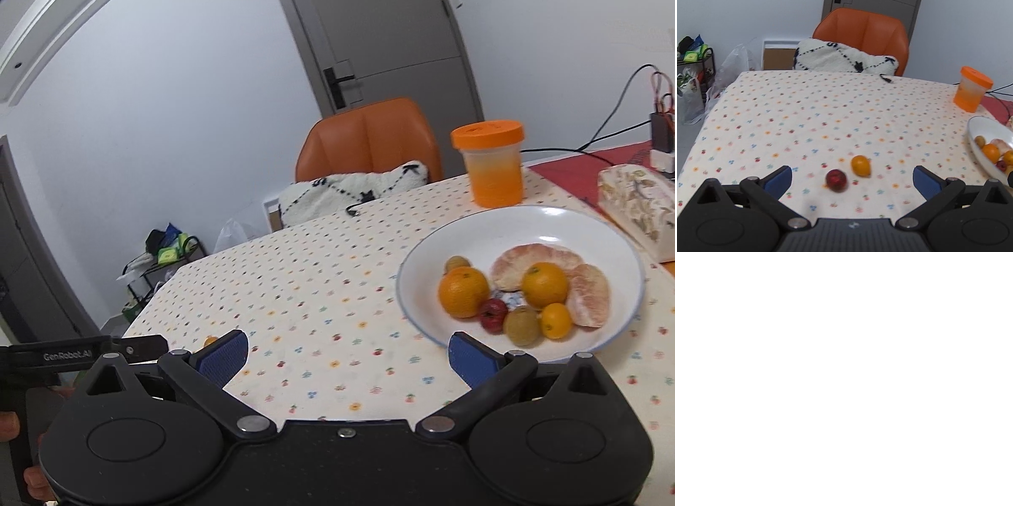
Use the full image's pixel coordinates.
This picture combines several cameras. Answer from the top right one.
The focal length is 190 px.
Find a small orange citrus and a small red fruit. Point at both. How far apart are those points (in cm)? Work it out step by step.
Small orange citrus: pixel (861, 165), depth: about 23.1 cm
Small red fruit: pixel (837, 180), depth: about 20.5 cm
Difference across the image: about 3.0 cm
Depth difference = 23.1 - 20.5 = 2.6 cm
Total distance = sqrt(difference across the image^2 + depth difference^2) = sqrt(3.0^2 + 2.6^2) = 4.0 cm
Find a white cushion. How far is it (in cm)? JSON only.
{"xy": [845, 58], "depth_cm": 81.4}
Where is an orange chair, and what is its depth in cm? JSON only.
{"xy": [863, 34], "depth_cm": 89.9}
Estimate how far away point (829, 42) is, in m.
0.809
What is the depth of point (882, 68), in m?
0.821
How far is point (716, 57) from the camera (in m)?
1.350
